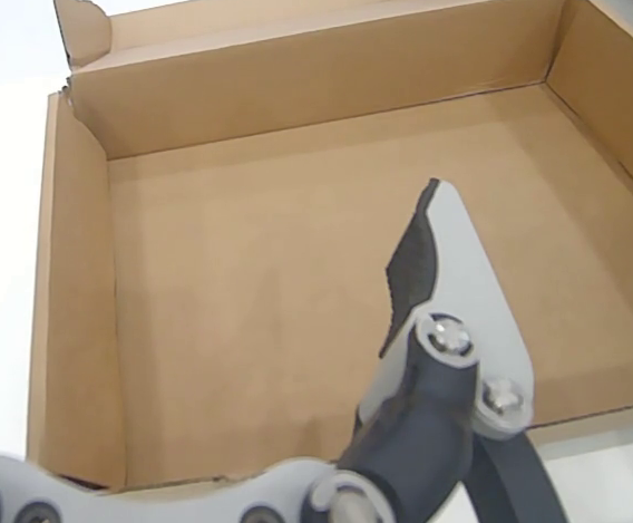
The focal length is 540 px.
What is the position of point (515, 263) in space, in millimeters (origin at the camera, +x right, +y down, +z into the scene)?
(99, -1, 316)

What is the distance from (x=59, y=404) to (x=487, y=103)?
1.027 ft

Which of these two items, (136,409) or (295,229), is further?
(295,229)

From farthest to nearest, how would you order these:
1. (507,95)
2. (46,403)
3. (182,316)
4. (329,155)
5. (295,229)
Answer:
(507,95) → (329,155) → (295,229) → (182,316) → (46,403)

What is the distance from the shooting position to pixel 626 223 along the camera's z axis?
1.078ft

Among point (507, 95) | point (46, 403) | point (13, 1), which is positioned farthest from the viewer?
point (13, 1)

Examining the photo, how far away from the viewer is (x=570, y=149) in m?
0.355

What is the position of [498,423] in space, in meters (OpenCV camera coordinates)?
(0.026, 0.023, 0.094)

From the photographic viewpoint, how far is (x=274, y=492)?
0.224 ft

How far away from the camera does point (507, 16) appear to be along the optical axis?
341 mm

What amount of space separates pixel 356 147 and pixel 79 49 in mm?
200

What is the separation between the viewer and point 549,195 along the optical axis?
0.337 metres

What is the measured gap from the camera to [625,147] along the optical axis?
0.341m

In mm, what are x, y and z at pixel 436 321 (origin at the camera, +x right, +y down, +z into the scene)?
(18, 9, 98)

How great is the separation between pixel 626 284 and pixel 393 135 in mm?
140

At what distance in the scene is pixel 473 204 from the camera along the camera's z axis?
334 mm

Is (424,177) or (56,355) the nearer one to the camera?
(56,355)

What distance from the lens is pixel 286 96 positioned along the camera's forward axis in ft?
1.114

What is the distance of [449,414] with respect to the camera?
8.9 centimetres

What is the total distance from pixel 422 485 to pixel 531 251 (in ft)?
0.864

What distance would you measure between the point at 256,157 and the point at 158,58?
90mm

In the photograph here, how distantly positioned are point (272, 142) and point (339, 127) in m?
0.045

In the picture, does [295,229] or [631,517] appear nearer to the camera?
[631,517]
